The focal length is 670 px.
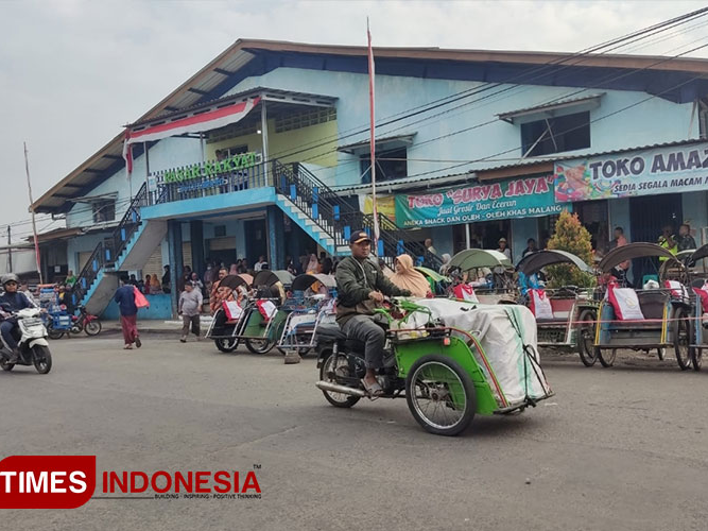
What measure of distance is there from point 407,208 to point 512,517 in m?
15.5

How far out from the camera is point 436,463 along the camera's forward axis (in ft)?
17.2

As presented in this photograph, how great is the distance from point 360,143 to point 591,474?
17.2 metres

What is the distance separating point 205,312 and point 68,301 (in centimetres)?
478

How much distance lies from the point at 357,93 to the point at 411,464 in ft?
61.4

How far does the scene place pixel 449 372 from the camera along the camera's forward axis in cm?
608

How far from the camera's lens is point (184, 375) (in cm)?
1088

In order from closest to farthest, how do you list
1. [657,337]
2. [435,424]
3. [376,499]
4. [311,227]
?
[376,499], [435,424], [657,337], [311,227]

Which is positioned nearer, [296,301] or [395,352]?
[395,352]

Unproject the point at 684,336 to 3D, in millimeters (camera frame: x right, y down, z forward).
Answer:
(4560, 975, 9267)

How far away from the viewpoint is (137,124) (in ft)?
81.9

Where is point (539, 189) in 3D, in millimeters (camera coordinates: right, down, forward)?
(4538, -1854, 16432)

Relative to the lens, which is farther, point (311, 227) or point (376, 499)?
point (311, 227)

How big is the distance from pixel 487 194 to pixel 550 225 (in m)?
2.00

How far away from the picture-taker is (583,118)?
686 inches

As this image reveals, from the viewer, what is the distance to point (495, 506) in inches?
168

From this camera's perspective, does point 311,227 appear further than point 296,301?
Yes

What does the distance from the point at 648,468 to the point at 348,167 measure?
18623 mm

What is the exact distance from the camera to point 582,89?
1709cm

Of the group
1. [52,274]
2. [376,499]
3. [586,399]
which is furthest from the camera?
[52,274]

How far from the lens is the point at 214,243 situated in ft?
92.8

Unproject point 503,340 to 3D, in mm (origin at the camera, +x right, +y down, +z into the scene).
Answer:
(1347, 673, 6055)

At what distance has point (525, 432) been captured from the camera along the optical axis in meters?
6.01
